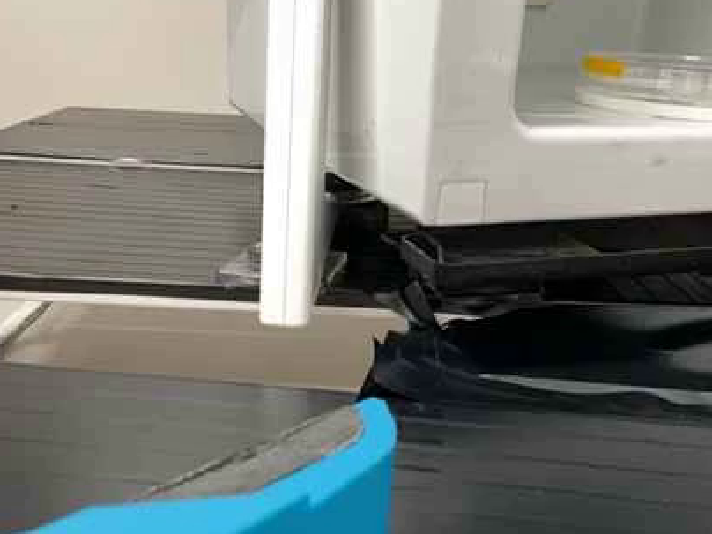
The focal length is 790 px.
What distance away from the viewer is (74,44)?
907 millimetres

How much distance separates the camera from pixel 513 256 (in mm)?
312

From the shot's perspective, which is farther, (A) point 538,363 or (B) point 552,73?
(B) point 552,73

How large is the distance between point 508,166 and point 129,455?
0.531ft

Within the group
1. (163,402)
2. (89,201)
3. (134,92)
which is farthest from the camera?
(134,92)

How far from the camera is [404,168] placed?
0.936 ft

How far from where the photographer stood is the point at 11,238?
0.396 metres

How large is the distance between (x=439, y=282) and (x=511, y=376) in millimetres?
44

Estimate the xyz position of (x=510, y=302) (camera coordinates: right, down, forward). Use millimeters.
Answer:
(65, 15, 332)

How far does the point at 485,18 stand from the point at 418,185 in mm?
58

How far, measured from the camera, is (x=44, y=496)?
19.7cm

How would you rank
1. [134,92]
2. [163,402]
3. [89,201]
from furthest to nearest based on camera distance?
[134,92]
[89,201]
[163,402]

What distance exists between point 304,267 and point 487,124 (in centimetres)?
8.1

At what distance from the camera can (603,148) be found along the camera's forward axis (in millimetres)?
301

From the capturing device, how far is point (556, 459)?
0.218 metres

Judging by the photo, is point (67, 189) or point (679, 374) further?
point (67, 189)

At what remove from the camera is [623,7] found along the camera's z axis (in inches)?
22.86

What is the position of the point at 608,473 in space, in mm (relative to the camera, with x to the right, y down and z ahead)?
(69, 56, 214)

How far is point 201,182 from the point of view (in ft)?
1.708

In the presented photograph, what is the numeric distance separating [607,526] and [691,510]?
2.5cm

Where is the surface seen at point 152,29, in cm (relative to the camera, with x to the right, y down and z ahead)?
(-22.2, -25.9, 89.7)

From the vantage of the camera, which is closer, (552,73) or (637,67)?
(637,67)

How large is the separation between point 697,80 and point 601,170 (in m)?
0.079
